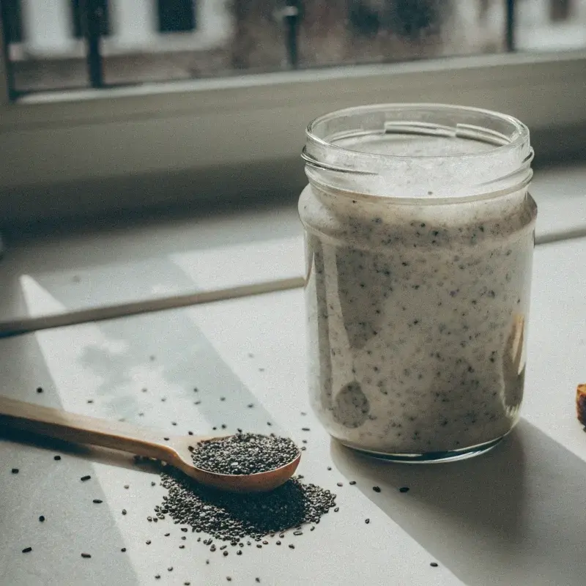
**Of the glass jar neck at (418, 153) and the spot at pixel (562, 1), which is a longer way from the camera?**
Ranking the glass jar neck at (418, 153) and the spot at pixel (562, 1) by depth, the farther comes out as the spot at pixel (562, 1).

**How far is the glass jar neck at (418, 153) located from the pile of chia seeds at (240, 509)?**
The Euclidean distance from the glass jar neck at (418, 153) to the pile of chia seeds at (240, 509) measures 148 millimetres.

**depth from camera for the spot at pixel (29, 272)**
The spot at pixel (29, 272) appears at a camera distance of 741 millimetres.

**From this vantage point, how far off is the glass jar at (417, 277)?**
From the viewpoint of this photo, the glass jar at (417, 277) is 526 millimetres away.

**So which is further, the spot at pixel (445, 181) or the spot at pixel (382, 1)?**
Of the spot at pixel (445, 181) and the spot at pixel (382, 1), the one farther from the camera is the spot at pixel (382, 1).

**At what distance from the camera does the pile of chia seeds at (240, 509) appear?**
The camera's distance to the pile of chia seeds at (240, 509) comes out to 537 millimetres.

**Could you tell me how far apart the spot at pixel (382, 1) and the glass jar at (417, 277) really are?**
Measured point to point, the spot at pixel (382, 1) and the glass jar at (417, 277) are 412 millimetres apart.

